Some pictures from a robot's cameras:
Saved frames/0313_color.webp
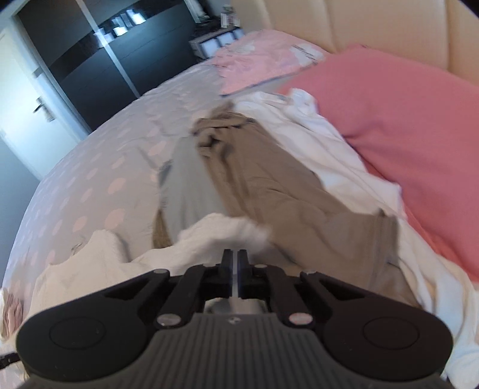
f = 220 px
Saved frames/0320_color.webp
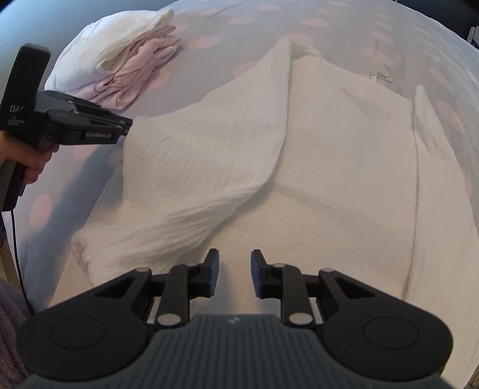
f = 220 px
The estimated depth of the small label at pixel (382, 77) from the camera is 10.9 in.
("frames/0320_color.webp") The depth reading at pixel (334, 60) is 12.0 in.
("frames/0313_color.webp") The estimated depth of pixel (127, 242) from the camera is 17.7 in.
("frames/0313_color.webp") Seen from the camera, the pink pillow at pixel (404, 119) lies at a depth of 10.0 in.
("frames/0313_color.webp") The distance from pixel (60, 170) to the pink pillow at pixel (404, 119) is 62.9 in.
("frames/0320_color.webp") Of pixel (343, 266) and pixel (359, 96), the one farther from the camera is pixel (359, 96).
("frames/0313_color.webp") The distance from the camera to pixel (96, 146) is 39.6 in.
